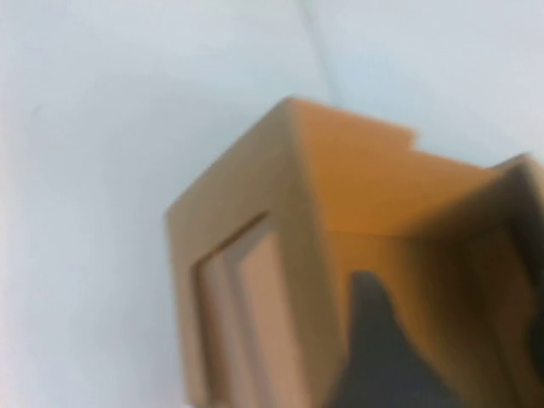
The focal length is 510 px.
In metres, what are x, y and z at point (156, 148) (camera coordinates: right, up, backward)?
(-0.098, 0.056, -0.464)

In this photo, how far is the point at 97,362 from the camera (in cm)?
38.2

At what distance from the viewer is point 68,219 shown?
1.340 feet

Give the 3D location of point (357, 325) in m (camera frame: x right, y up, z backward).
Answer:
(0.015, -0.019, -0.084)

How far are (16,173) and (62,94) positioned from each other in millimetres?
86

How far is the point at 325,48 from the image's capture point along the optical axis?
0.597 m

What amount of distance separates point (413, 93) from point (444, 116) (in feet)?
0.150

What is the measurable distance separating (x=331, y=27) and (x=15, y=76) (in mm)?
353

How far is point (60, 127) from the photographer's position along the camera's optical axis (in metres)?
0.436

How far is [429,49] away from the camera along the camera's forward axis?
0.646 metres

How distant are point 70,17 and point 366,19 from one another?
1.134ft

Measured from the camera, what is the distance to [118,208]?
429mm

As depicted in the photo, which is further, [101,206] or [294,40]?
[294,40]

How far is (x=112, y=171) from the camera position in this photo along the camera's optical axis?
43.9 centimetres

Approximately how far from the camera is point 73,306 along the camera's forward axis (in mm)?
387

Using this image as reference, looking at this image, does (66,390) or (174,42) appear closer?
(66,390)

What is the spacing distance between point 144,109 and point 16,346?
232 millimetres

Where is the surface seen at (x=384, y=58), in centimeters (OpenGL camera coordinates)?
(14.5, 18.5, -62.8)

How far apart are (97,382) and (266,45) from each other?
38.2 centimetres

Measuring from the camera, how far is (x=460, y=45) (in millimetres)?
654
